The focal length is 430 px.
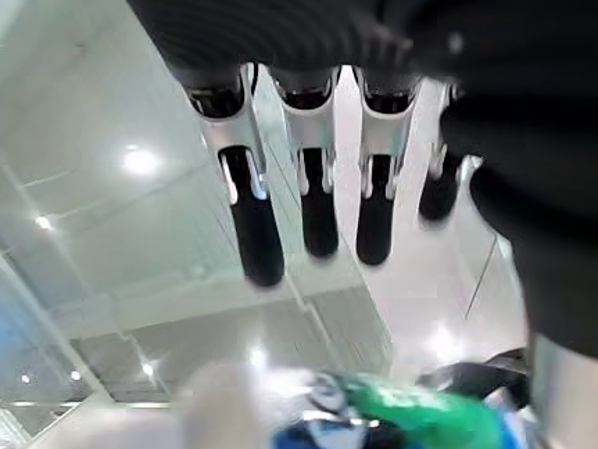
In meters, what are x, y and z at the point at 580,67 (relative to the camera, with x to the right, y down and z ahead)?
(0.031, -0.017, 0.046)

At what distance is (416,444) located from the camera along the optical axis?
0.558ft

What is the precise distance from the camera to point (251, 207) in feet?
0.49

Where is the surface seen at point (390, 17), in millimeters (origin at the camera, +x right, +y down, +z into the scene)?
(12, -27, 58)

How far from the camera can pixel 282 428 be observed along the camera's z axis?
0.16 metres

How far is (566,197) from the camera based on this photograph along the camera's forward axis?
0.06m

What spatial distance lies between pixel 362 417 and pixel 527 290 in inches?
4.40

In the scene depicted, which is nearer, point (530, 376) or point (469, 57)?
point (469, 57)

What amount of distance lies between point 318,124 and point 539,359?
0.10 meters

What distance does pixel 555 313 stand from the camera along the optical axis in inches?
3.18

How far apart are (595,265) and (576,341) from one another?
0.097 feet

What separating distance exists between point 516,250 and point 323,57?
48 mm

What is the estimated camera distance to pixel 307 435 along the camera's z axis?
0.533 ft

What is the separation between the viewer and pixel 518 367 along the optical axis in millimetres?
304

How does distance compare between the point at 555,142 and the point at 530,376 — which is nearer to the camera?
the point at 555,142

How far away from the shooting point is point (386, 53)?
0.230ft

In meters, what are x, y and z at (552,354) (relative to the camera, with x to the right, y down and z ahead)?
(0.058, 0.030, 0.091)

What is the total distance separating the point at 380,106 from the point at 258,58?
0.07m

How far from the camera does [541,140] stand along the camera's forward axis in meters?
0.05

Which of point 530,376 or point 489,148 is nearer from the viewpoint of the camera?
point 489,148
